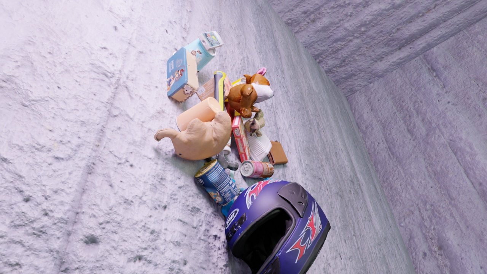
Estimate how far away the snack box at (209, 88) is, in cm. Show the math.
Edges: (197, 90), (232, 86)
True size ≈ 11.9 cm
Size in the image = √((232 − 197)² + (90 − 86)²) = 35 px
Focal length ≈ 350 px
Distance from the camera = focal length × true size ÷ size in the image = 350 × 11.9 ÷ 35 = 119.0 cm
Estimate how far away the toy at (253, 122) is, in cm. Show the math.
Edges: (259, 109), (259, 136)
True size ≈ 9.8 cm
Size in the image = 136 − 109 = 27 px
Distance from the camera = focal length × true size ÷ size in the image = 350 × 9.8 ÷ 27 = 127.0 cm
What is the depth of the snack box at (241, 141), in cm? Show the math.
Edges: (235, 115), (246, 160)
True size ≈ 15.8 cm
Size in the image = √((246 − 235)² + (160 − 115)²) = 46 px
Distance from the camera = focal length × true size ÷ size in the image = 350 × 15.8 ÷ 46 = 120.2 cm
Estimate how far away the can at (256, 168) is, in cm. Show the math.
Edges: (239, 167), (274, 171)
True size ≈ 12.0 cm
Size in the image = √((274 − 239)² + (171 − 167)²) = 35 px
Distance from the camera = focal length × true size ÷ size in the image = 350 × 12.0 ÷ 35 = 120.0 cm
